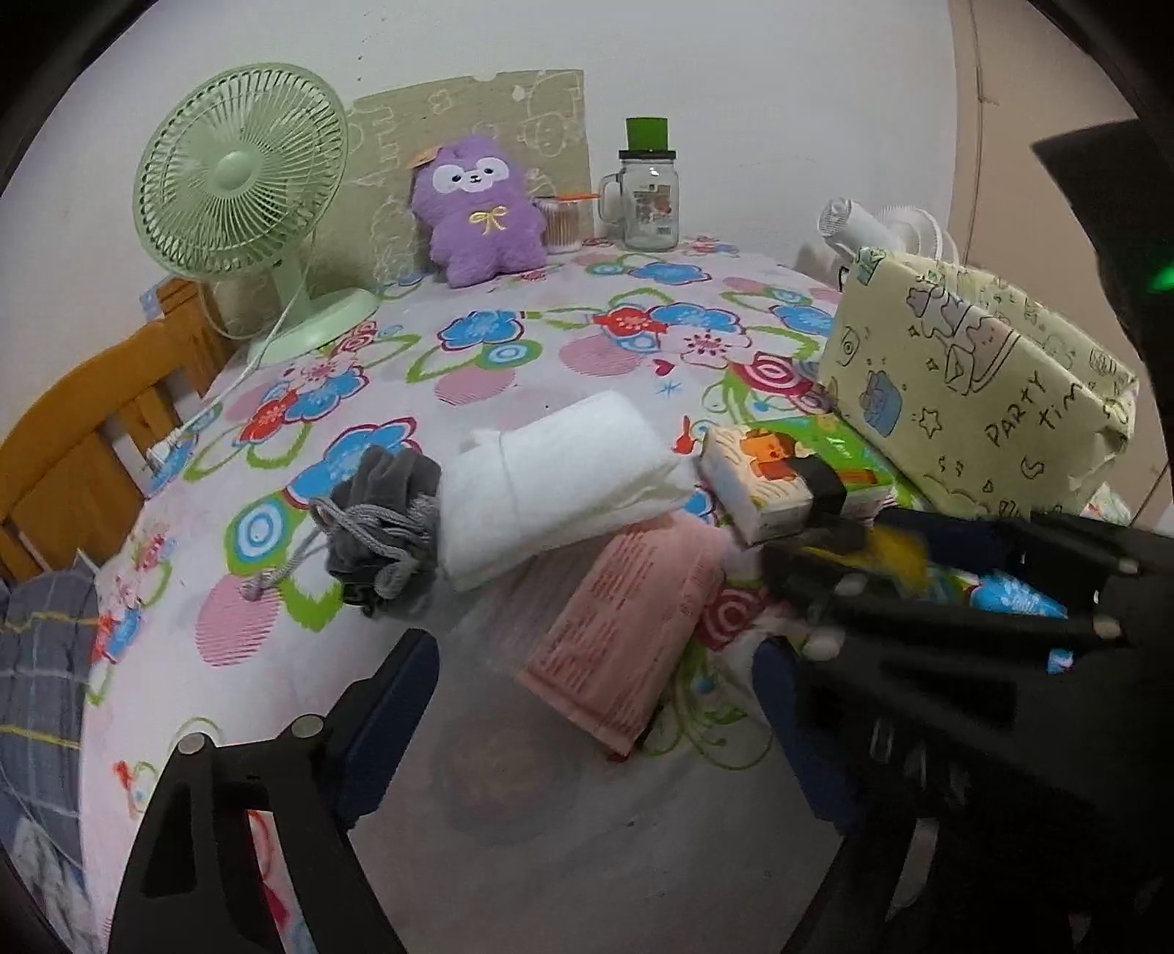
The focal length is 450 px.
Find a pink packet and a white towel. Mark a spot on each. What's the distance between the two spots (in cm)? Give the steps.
Pink packet: pixel (605, 660), depth ≈ 12.9 cm
White towel: pixel (585, 472), depth ≈ 15.2 cm
Difference across the image ≈ 5.8 cm
Depth difference = 15.2 - 12.9 = 2.3 cm
Straight-line distance = sqrt(difference across the image^2 + depth difference^2) = sqrt(5.8^2 + 2.3^2) = 6.2 cm
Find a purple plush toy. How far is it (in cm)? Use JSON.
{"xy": [486, 230], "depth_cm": 42.0}
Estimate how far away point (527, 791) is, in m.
0.115
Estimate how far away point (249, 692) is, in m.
0.134
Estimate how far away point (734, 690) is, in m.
0.133
